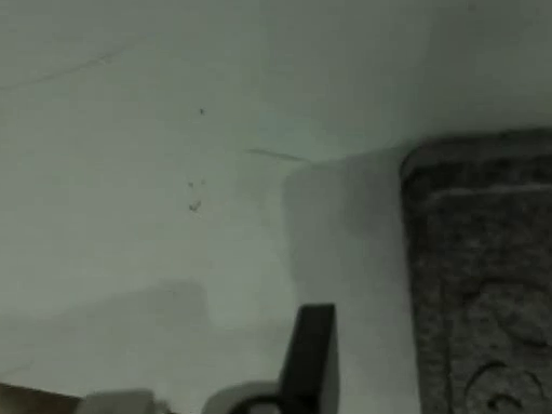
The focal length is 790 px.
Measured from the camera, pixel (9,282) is 0.21 m away.
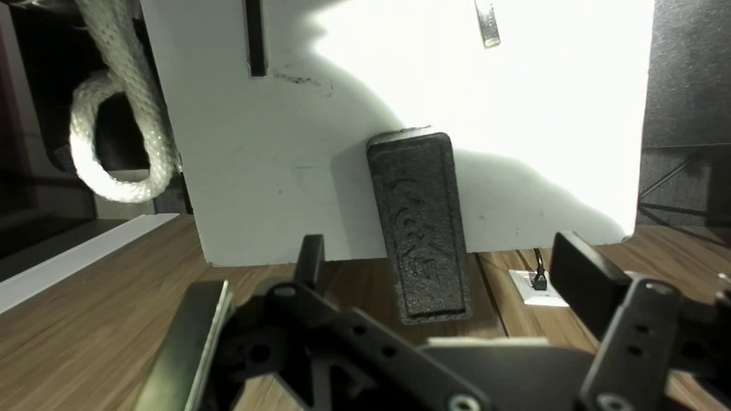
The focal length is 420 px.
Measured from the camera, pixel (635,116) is 0.25 m away.
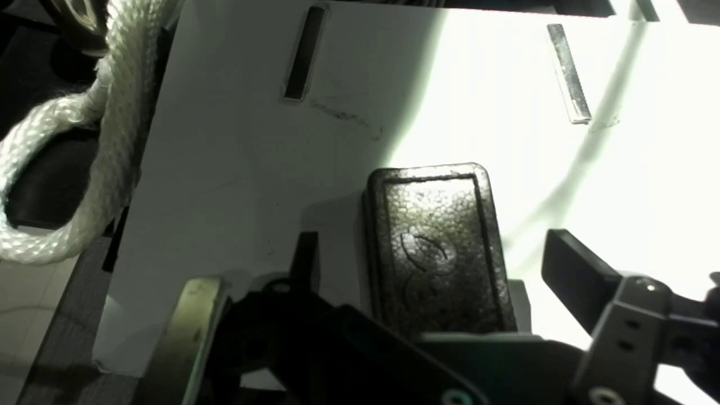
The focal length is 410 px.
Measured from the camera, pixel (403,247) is 0.16 m away.
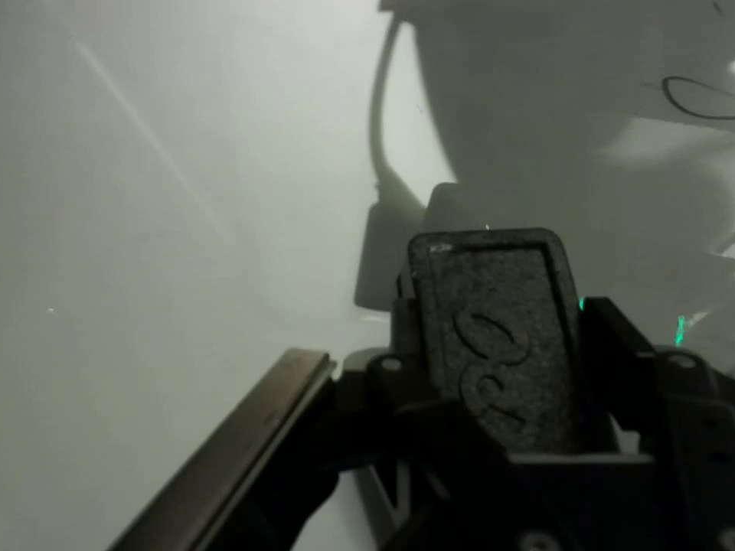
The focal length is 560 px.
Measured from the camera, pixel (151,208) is 0.26 m away.
